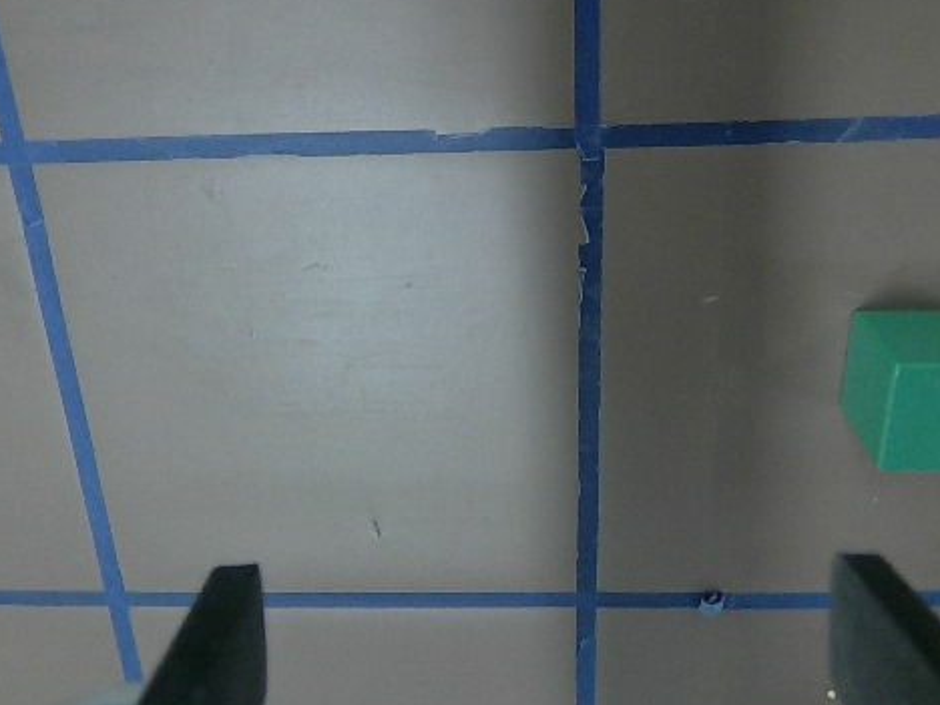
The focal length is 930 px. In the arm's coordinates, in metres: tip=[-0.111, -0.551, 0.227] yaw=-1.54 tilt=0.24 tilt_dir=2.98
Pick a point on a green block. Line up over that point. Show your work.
Green block: at (932, 384)
Going straight down, the gripper lands at: (525, 187)
Offset right in the picture ≈ 0.155 m
Offset up in the picture ≈ -0.067 m
Picture right, in the arm's axes = (cos(yaw), sin(yaw)) = (cos(-1.54), sin(-1.54)) = (0.031, -1.000)
Picture up, in the arm's axes = (-sin(yaw), cos(yaw)) = (1.000, 0.031)
Move = offset right · picture right + offset up · picture up = 0.155 · (0.031, -1.000) + (-0.067) · (1.000, 0.031) = (-0.062, -0.157) m
Goal = tip + move = (-0.111, -0.551) + (-0.062, -0.157) = (-0.173, -0.708) m
Distance to move = √((-0.062)² + (-0.157)²) = 0.169 m
Already lined up (within 0.02 m)? 0.169 ≥ 0.02, so no
